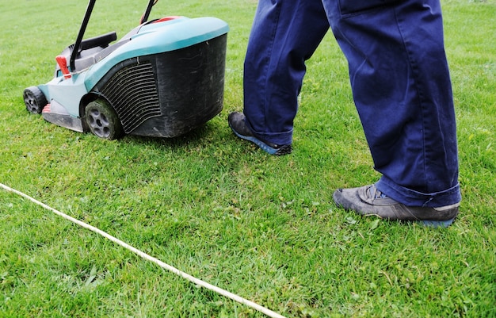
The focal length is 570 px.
> In the real world, how long is the grey sneaker seen at column 391, row 207?
0.29 m
